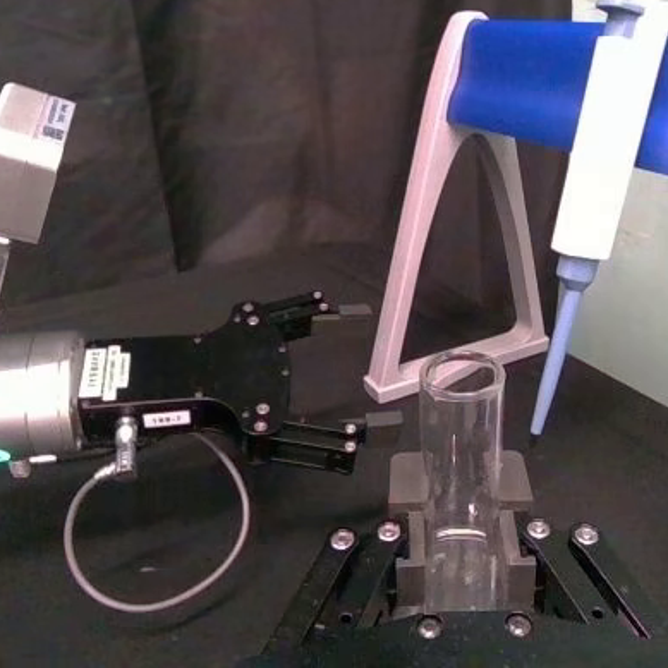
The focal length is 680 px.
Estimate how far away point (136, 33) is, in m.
0.653
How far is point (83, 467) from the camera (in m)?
0.440
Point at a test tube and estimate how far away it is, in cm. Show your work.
Location: (462, 380)
Endpoints: (429, 481), (499, 481)
Span in the image = 499 - 429 = 70 px
Physical span ≈ 1.5 cm
Depth = focal length × physical span / span in the image = 680 × 1.5 / 70 = 14.6 cm
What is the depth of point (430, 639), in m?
0.096
